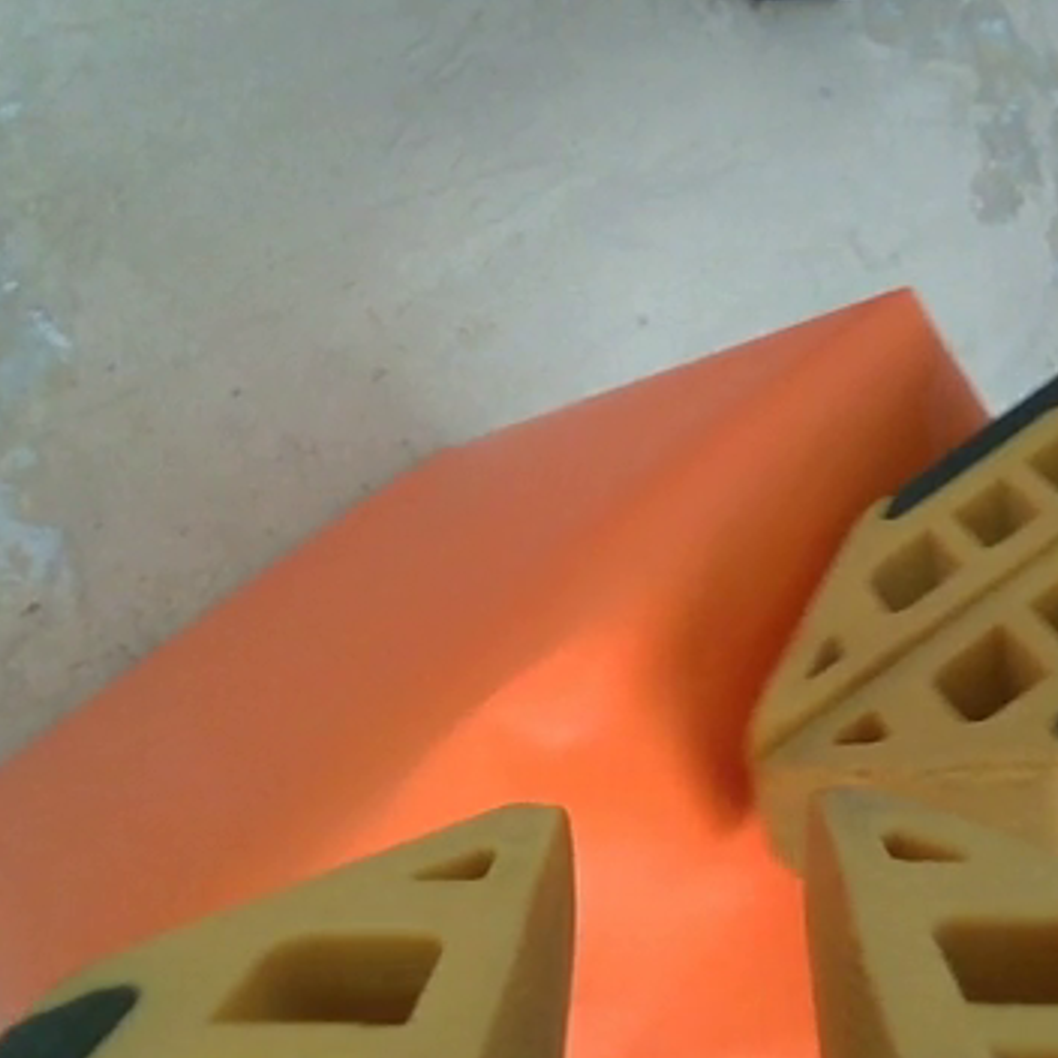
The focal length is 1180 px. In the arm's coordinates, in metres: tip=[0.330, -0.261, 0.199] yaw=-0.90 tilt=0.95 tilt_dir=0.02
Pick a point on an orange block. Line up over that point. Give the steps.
Orange block: pixel (551, 617)
Spot straight below the gripper: (444, 810)
Offset right in the picture ≈ 0.013 m
Offset up in the picture ≈ 0.021 m
Picture right, in the arm's axes = (cos(yaw), sin(yaw)) = (cos(-0.90), sin(-0.90)) = (0.622, -0.783)
Picture up, in the arm's axes = (-sin(yaw), cos(yaw)) = (0.783, 0.622)
Move = offset right × picture right + offset up × picture up = 0.013 × (0.622, -0.783) + 0.021 × (0.783, 0.622) = (0.025, 0.003) m
Goal = tip + move = (0.330, -0.261) + (0.025, 0.003) = (0.355, -0.258) m
Distance to move = √(0.025² + 0.003²) = 0.025 m
Already lined up (within 0.02 m)? 0.025 ≥ 0.02, so no
